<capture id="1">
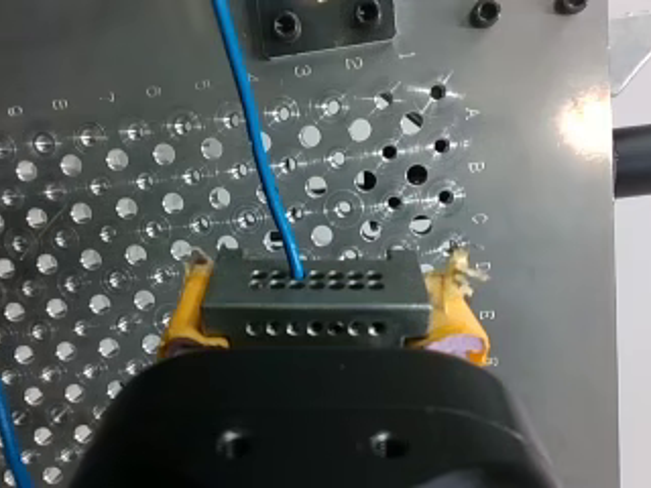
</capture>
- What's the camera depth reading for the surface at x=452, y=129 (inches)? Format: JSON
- {"result_in": 9.5}
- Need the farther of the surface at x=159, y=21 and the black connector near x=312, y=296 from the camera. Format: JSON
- {"result": "surface at x=159, y=21"}
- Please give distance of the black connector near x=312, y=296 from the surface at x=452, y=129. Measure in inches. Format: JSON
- {"result_in": 5.9}
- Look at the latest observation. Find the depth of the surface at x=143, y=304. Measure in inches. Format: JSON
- {"result_in": 10.5}
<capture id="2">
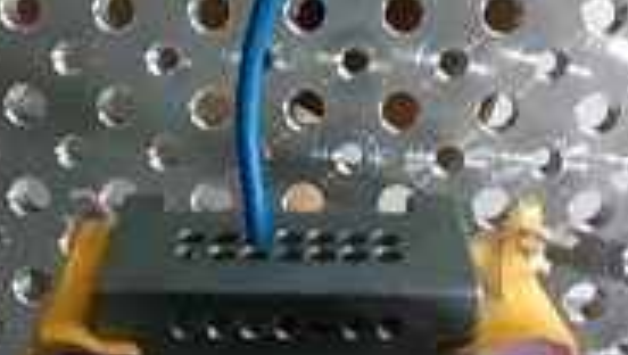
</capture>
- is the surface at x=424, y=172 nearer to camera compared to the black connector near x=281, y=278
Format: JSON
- {"result": false}
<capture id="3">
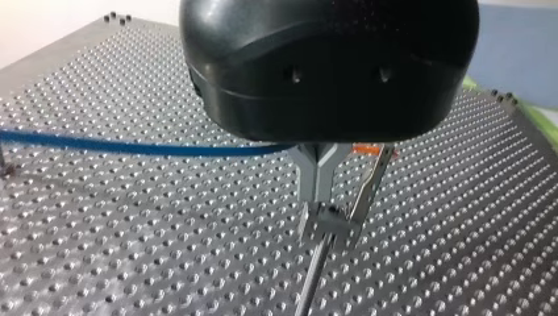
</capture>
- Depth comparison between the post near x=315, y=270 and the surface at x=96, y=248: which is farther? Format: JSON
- {"result": "surface at x=96, y=248"}
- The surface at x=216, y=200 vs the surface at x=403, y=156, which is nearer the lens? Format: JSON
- {"result": "surface at x=216, y=200"}
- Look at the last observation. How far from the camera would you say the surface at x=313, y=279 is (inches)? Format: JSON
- {"result_in": 9.2}
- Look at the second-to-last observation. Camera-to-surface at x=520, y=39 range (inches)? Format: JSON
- {"result_in": 8.4}
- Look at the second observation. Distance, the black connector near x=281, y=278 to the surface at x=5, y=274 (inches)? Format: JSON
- {"result_in": 5.2}
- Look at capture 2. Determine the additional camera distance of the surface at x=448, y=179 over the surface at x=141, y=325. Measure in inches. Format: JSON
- {"result_in": 4.2}
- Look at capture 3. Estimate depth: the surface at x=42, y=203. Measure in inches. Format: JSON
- {"result_in": 13.6}
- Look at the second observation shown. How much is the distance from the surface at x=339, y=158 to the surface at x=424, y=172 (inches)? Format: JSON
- {"result_in": 0.7}
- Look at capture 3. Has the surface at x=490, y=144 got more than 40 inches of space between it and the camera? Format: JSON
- {"result": false}
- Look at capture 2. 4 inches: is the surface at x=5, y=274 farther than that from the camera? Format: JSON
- {"result": true}
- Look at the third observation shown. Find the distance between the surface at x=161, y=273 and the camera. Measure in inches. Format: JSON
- {"result_in": 12.1}
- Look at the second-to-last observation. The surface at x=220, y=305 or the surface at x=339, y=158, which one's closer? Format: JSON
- {"result": "surface at x=220, y=305"}
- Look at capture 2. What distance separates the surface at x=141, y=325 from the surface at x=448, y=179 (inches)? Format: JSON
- {"result_in": 4.6}
